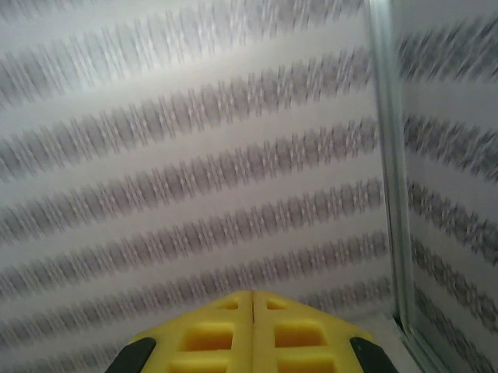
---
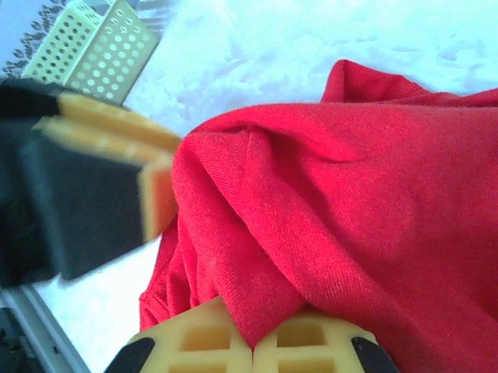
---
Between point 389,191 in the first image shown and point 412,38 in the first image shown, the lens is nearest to point 412,38 in the first image shown.
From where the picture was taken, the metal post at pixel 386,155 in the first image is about 63.0 cm away.
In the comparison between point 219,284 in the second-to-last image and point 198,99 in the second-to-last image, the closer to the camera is point 198,99 in the second-to-last image.
